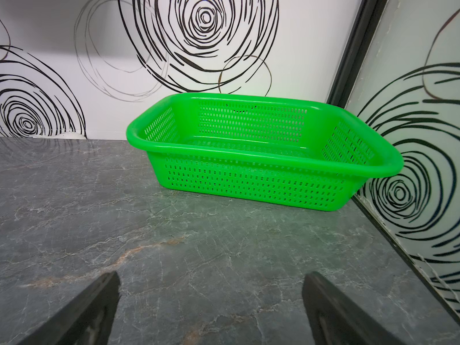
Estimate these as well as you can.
Next: overall length of the green basket.
a. 0.136m
b. 0.217m
c. 0.347m
c.
